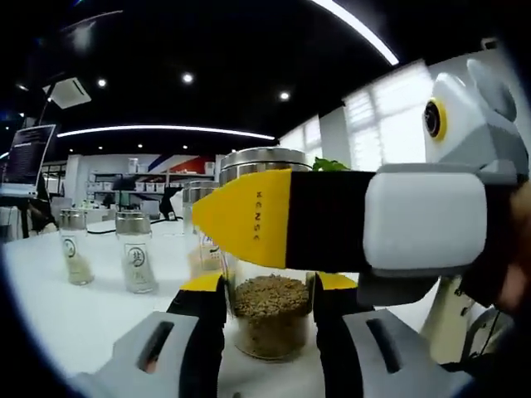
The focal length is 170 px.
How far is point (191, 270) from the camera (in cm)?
16.9
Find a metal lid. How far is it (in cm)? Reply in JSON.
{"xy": [264, 153], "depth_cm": 7.8}
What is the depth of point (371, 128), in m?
2.128
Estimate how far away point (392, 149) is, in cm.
186.4
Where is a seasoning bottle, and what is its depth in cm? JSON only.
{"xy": [133, 228], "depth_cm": 13.5}
